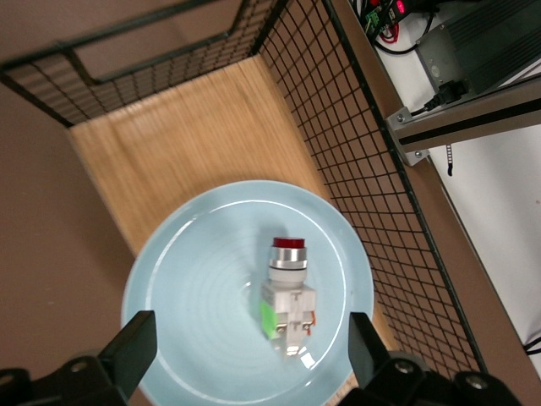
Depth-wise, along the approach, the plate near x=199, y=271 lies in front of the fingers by 0.076 meters.
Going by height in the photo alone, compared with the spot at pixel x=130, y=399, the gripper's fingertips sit higher.
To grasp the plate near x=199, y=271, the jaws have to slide left.
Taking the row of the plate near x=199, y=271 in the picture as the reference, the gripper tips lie below it.
